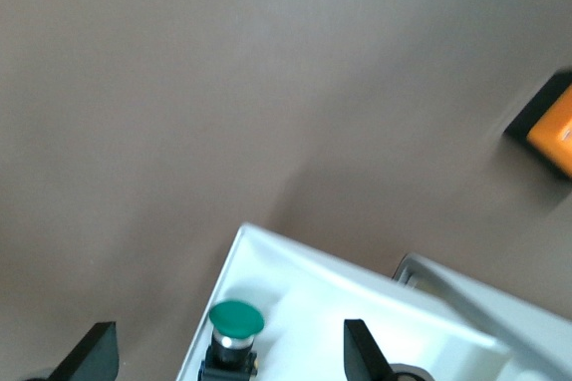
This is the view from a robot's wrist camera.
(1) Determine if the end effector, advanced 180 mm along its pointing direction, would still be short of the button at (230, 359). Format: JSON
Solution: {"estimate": false}
